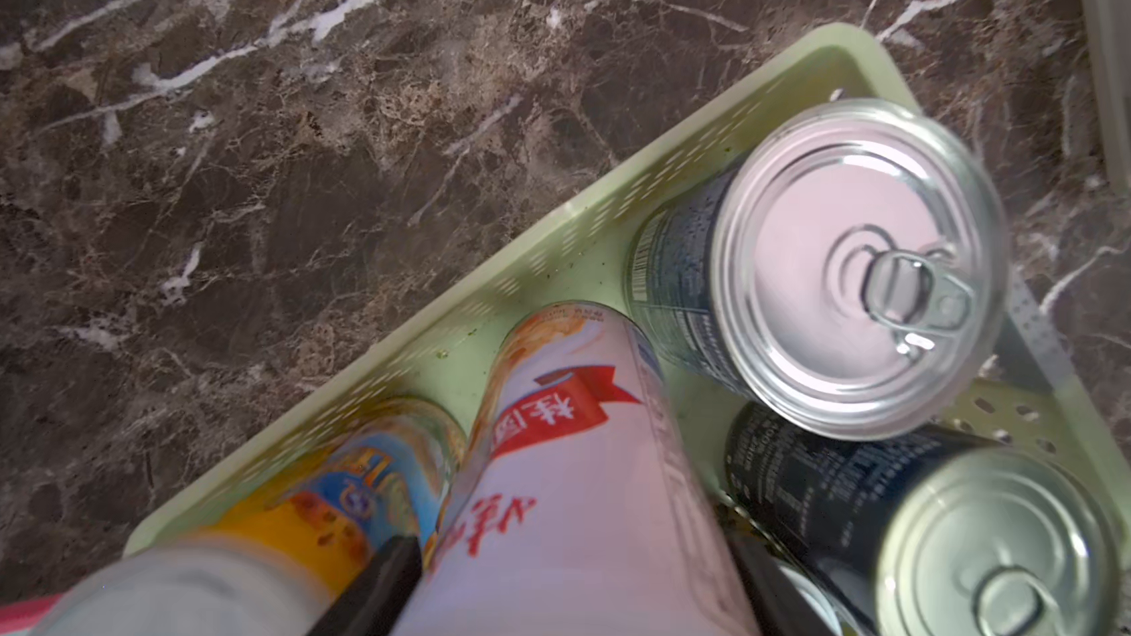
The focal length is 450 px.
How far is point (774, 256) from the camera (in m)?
0.123
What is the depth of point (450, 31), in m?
0.225
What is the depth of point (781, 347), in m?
0.123
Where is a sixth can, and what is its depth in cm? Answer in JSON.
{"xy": [957, 541], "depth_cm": 13.0}
